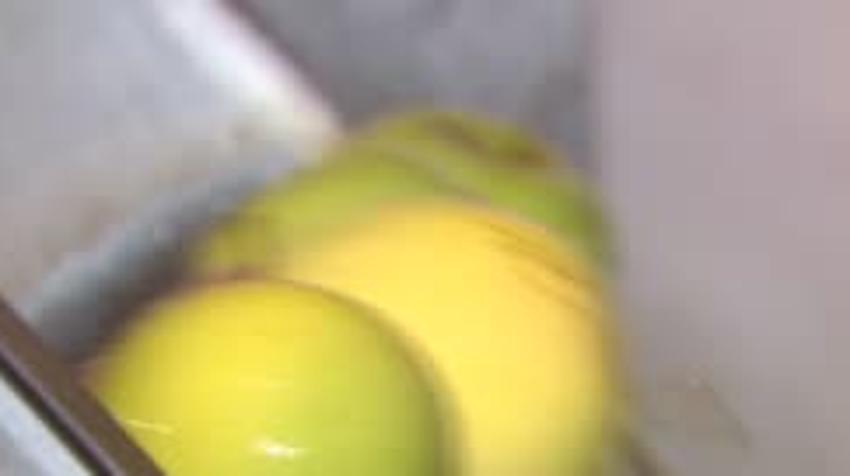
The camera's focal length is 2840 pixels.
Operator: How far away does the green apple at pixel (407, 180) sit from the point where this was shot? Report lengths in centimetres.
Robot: I'd estimate 48.9 centimetres.
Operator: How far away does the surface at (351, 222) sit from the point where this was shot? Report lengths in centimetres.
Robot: I'd estimate 47.4 centimetres.
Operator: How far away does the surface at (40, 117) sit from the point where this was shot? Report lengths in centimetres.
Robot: I'd estimate 47.9 centimetres.
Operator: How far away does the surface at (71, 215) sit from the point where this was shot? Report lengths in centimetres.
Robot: I'd estimate 48.0 centimetres.
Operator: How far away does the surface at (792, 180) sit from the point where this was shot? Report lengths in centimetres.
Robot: I'd estimate 53.2 centimetres.
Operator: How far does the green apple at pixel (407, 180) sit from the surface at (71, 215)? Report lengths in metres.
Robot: It's about 0.057 metres.
